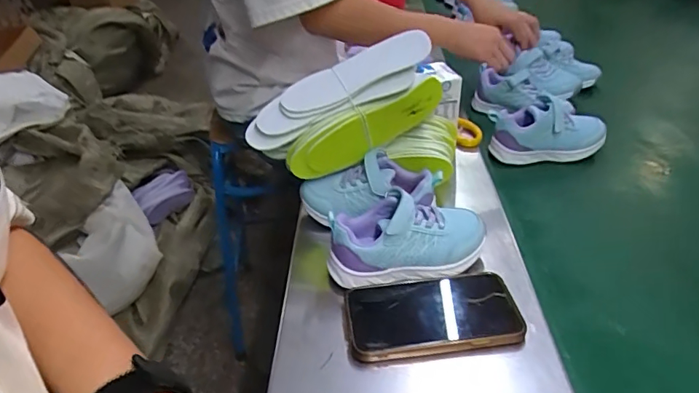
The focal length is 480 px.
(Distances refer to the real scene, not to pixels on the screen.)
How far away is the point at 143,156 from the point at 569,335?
55.51 inches

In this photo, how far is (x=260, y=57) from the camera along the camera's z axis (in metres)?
0.827

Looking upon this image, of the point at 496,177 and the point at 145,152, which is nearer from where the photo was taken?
the point at 496,177

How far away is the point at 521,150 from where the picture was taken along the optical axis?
691mm

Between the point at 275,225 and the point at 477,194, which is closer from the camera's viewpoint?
the point at 477,194

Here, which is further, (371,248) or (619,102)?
(619,102)

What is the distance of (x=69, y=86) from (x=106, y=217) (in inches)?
43.51

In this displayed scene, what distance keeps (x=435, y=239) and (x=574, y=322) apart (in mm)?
158

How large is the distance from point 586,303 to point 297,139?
34.1 centimetres

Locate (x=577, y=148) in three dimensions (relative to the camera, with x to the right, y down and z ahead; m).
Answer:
(0.326, -0.069, 0.693)

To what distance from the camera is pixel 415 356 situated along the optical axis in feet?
1.357

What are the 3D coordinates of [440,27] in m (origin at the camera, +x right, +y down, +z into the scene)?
(0.159, -0.296, 0.846)

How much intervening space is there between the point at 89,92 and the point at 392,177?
84.31 inches

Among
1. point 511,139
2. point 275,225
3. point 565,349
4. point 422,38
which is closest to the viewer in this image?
point 565,349

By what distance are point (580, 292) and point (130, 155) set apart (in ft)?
4.602

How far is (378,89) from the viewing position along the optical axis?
51.4 cm

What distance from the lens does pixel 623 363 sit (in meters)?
0.423

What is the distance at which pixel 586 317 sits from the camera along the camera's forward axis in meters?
0.472

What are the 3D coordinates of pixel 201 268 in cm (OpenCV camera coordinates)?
(-45.5, 22.0, 148.4)

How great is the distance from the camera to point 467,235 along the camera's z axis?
485 millimetres

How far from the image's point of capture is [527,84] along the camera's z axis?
78.1 centimetres

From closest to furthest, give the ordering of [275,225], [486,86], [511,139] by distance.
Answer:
[511,139]
[486,86]
[275,225]

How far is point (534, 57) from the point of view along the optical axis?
85.0 centimetres
